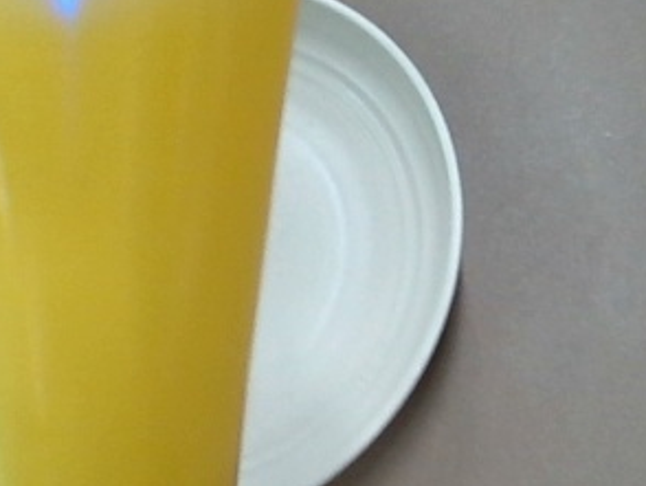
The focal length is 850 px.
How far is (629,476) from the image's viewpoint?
0.249 metres

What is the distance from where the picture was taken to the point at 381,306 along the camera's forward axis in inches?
10.61

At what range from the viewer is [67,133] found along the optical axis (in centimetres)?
5.9

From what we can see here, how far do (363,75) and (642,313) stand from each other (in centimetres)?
11.6

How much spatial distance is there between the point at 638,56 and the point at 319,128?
105 millimetres

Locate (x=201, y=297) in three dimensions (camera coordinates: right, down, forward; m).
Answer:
(-0.010, 0.005, 0.071)

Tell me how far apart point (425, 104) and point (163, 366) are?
21.5 cm

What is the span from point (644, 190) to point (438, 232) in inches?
2.62

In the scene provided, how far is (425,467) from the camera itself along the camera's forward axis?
0.261 meters

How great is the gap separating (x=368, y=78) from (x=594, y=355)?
11.5 centimetres

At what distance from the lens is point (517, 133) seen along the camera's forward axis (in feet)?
0.965

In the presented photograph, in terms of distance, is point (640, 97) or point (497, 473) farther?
point (640, 97)

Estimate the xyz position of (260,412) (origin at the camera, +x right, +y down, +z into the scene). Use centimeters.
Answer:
(-2.0, 5.4, 26.6)

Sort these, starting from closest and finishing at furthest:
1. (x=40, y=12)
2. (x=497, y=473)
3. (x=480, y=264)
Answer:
1. (x=40, y=12)
2. (x=497, y=473)
3. (x=480, y=264)

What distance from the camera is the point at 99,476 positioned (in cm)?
7.3

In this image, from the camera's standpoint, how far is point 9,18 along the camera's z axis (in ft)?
0.183

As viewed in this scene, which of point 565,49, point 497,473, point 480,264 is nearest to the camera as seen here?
point 497,473

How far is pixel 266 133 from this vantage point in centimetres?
7.7

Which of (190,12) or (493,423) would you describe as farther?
(493,423)

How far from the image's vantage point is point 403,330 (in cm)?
25.7

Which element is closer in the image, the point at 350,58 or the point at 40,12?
the point at 40,12

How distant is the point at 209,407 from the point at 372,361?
183 mm

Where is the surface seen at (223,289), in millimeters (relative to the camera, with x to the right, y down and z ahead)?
(-9, 4, 74)
